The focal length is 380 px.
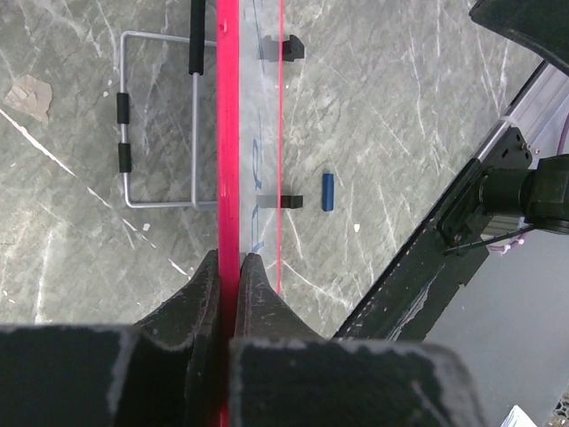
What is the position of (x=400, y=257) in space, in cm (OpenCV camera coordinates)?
(14.8, 5.7, 50.7)

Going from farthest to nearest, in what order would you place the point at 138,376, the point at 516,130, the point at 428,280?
1. the point at 516,130
2. the point at 428,280
3. the point at 138,376

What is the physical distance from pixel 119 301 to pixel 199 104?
197 mm

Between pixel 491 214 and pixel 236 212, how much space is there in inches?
21.09

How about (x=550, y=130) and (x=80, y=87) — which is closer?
(x=80, y=87)

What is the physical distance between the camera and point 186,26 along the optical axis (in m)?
0.343

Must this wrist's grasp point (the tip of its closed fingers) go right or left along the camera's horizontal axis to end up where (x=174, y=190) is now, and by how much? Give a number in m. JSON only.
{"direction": "left", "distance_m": 0.085}

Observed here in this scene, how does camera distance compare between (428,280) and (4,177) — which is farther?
(428,280)

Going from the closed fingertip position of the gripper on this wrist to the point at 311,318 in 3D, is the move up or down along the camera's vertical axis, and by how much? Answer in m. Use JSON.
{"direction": "down", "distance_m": 0.104}

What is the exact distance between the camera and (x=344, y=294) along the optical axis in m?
0.468

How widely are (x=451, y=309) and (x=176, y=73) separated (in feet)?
1.560

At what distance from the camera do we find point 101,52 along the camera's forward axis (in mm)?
311

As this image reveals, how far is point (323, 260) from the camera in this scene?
1.465 ft

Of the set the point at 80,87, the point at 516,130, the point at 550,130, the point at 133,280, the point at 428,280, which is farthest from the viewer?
the point at 550,130

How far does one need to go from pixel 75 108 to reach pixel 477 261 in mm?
549

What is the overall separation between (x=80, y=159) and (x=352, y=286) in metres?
0.329

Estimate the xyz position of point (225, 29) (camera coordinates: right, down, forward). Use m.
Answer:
(-0.016, -0.050, 0.104)

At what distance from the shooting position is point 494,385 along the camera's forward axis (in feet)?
2.073

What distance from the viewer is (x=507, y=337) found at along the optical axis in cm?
63.4

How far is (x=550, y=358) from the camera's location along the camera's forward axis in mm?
706

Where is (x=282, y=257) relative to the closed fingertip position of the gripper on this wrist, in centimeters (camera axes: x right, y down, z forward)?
(1.6, 3.0, 27.2)

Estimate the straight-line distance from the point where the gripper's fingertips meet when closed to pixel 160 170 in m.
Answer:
0.227

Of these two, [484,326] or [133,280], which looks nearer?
[133,280]

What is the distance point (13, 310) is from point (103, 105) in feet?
0.619

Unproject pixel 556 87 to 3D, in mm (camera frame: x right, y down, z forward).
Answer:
(419, -194, 625)

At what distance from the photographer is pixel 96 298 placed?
1.084ft

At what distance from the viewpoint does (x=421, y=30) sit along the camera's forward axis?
0.483 m
